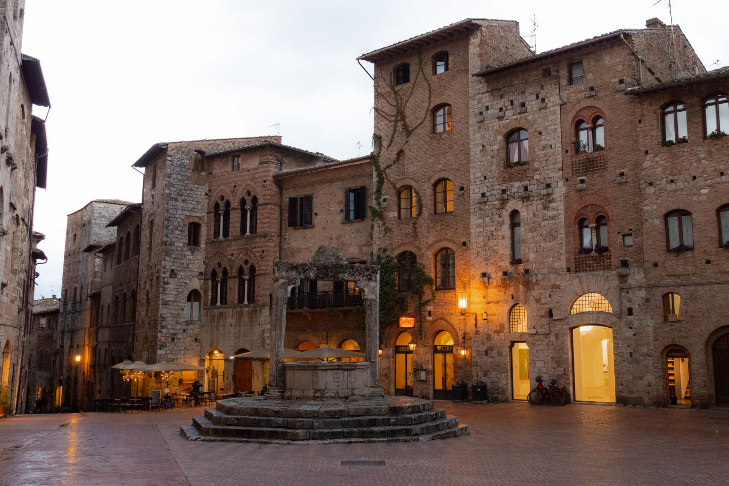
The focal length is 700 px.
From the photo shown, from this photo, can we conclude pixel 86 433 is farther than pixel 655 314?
No

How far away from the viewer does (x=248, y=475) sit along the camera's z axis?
34.4 ft

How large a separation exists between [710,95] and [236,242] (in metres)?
20.4

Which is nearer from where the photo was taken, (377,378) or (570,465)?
(570,465)

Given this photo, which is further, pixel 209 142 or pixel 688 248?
pixel 209 142

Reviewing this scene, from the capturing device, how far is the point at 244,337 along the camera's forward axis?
1240 inches

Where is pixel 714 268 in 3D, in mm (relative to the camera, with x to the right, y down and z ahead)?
(10618, 766, 21297)

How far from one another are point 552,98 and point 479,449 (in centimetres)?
1569

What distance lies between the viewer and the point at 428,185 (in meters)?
28.2

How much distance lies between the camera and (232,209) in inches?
1302

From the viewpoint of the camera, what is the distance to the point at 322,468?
11.2m

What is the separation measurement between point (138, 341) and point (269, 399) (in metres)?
19.2

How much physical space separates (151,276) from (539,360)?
62.7 feet

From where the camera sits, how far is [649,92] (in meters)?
23.0

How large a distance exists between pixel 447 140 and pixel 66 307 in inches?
1389

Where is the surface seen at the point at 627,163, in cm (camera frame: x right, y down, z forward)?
(875, -263, 2334)

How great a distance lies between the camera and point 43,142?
97.8 ft

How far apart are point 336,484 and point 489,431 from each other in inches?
298

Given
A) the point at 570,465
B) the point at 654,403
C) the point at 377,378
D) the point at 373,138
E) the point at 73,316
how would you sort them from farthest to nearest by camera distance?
the point at 73,316, the point at 373,138, the point at 654,403, the point at 377,378, the point at 570,465

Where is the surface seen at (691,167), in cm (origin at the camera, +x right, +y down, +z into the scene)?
(1033, -238, 2216)

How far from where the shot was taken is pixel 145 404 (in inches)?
1037

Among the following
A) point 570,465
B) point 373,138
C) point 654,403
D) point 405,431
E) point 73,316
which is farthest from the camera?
point 73,316

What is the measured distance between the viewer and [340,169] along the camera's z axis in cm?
3088
